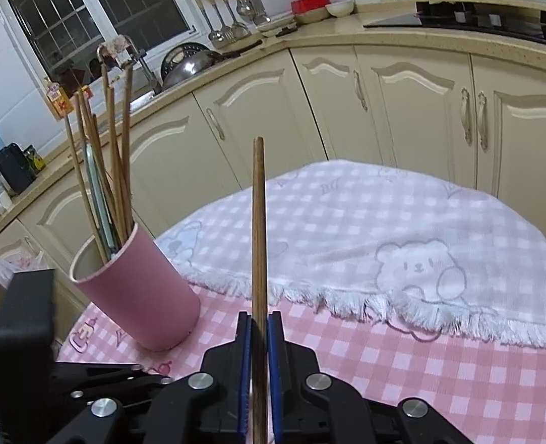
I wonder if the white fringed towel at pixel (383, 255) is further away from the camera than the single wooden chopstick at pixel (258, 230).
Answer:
yes
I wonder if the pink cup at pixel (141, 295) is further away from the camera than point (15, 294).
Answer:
yes
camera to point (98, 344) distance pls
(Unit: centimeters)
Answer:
approx. 30.8 cm
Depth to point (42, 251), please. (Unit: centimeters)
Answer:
approx. 100.6 cm
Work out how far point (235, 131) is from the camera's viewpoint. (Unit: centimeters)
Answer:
approx. 121.4 cm
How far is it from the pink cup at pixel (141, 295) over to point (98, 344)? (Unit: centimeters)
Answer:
approx. 14.6 cm
